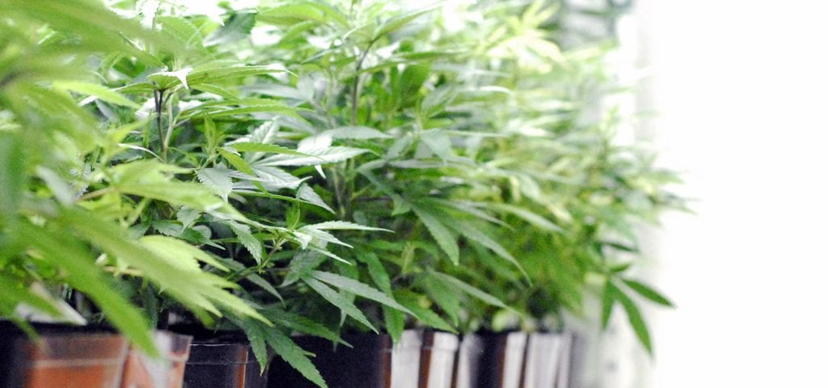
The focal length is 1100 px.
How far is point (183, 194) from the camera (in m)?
0.67
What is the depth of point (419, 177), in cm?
100.0
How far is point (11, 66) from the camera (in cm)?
62.4
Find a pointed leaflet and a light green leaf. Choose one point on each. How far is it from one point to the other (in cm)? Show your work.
Pointed leaflet: at (90, 280), depth ≈ 60.6 cm
Light green leaf: at (357, 288), depth ≈ 83.3 cm
Gap in the image plane ≈ 13.9 cm
Depth gap = 83.3 − 60.6 = 22.7 cm
Straight-line distance = √(gap in the image plane² + depth gap²) = √(13.9² + 22.7²) = 26.6 cm
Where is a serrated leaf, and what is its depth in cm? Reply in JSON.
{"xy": [314, 157], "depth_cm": 81.4}
